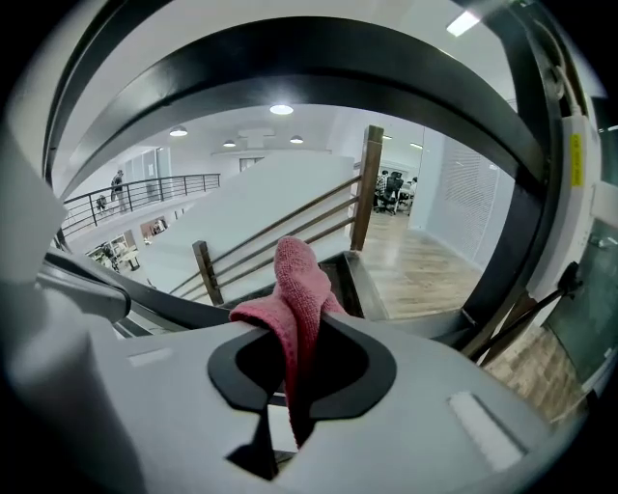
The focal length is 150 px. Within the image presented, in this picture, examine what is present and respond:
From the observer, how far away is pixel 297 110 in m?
3.586

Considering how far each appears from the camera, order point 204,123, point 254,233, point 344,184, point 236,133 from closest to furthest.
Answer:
point 344,184 → point 254,233 → point 204,123 → point 236,133

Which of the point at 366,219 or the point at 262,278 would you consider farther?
the point at 262,278

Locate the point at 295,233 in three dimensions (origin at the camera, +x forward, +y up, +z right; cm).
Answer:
(145.2, 9.0, -11.9)

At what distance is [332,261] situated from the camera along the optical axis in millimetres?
1444

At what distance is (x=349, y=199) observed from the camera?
1307mm

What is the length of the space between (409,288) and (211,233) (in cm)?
206.0

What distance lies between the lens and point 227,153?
5.584m

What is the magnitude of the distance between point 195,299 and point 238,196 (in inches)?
76.43

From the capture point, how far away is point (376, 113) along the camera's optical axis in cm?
163.9

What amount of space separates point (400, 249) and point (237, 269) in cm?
199.9

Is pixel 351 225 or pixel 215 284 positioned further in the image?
pixel 215 284

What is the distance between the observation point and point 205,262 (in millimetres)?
1623

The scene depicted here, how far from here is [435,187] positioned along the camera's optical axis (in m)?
1.974

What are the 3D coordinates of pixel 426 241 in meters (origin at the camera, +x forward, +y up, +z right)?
(1.829, 0.003, 1.777)

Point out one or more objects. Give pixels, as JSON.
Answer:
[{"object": "cloth", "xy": [297, 285]}]

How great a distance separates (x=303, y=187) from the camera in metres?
1.311

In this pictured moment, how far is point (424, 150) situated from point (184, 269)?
428.8cm
